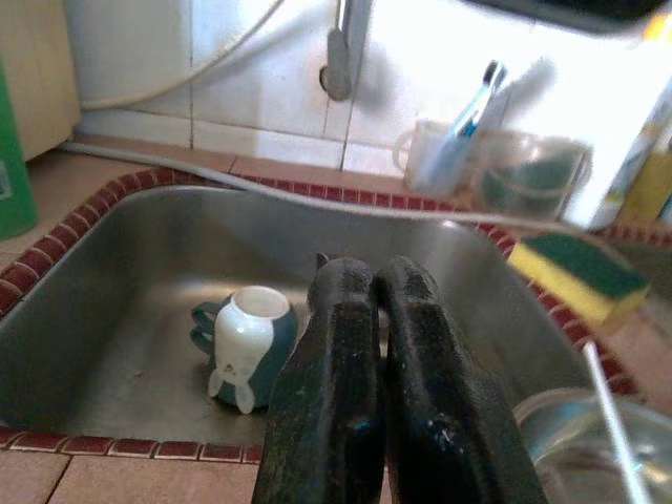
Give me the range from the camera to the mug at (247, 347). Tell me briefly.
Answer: It's about 14.7 in away.
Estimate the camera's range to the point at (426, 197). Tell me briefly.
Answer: I'd say 20.0 in.
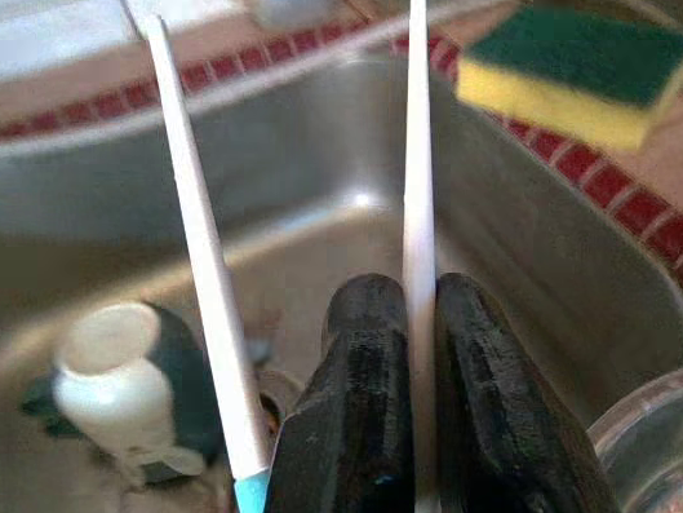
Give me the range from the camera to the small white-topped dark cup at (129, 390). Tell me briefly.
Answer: It's about 10.9 in away.
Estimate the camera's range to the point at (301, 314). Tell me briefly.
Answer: I'd say 15.8 in.
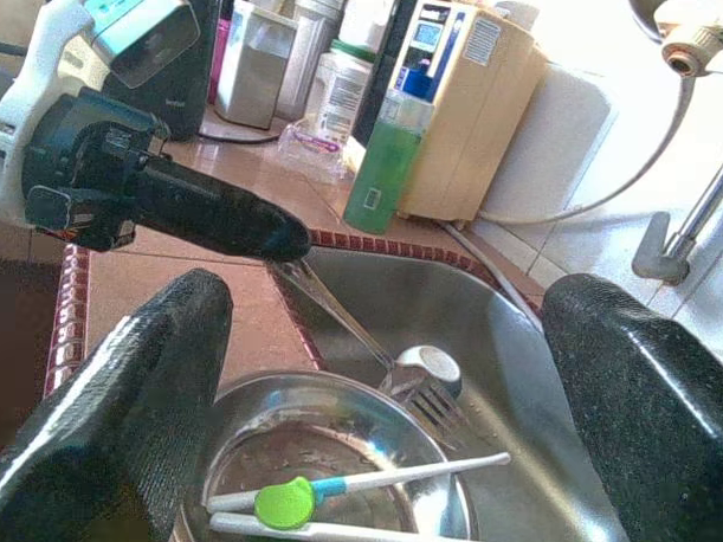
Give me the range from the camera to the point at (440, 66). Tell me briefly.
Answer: It's about 23.5 in away.
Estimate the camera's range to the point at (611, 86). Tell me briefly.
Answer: I'd say 23.5 in.
